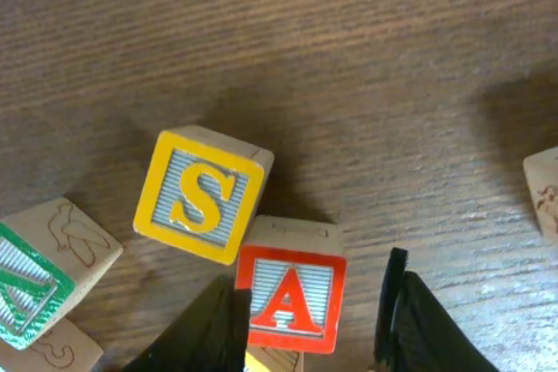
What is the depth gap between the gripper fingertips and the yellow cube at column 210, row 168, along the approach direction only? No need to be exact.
0.02 m
